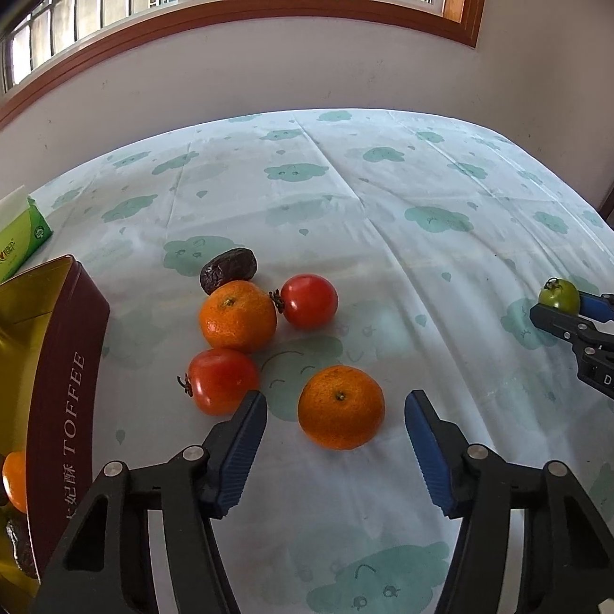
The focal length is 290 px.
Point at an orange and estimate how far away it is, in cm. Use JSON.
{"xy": [340, 405], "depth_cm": 11.3}
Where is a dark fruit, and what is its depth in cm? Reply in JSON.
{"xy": [235, 265], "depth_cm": 15.6}
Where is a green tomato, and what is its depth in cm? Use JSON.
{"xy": [560, 295], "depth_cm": 16.3}
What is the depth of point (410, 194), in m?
0.265
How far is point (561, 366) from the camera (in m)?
0.163
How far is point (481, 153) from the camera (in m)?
0.387
